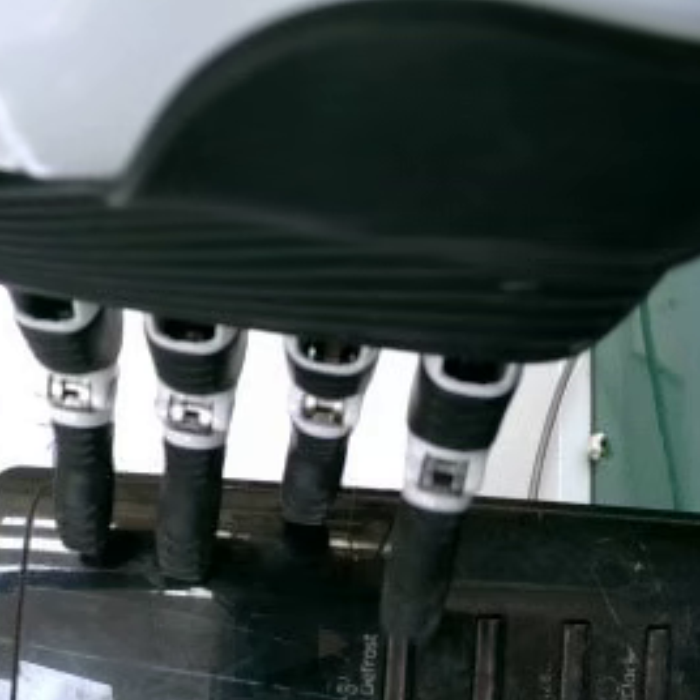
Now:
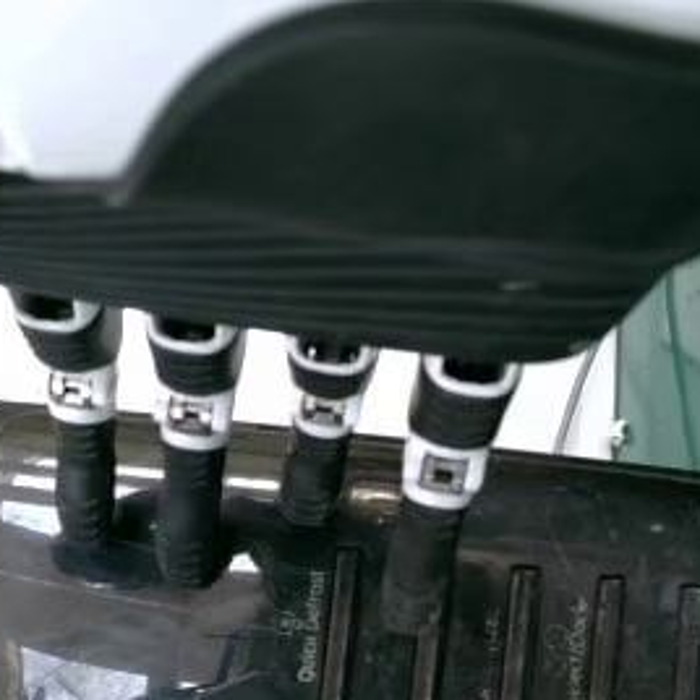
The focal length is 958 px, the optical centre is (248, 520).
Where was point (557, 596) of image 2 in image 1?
[607, 649]
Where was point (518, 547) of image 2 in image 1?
[566, 599]
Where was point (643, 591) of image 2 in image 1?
[689, 639]
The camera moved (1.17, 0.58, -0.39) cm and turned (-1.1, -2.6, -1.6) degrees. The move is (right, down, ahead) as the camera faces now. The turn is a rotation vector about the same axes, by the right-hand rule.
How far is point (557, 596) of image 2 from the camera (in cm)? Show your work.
Match in image 1: (607, 649)
Lens distortion: too large to triangulate
Estimated depth ≈ 12.4 cm
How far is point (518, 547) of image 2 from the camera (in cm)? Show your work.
Match in image 1: (566, 599)
Lens distortion: too large to triangulate
Estimated depth ≈ 12.5 cm
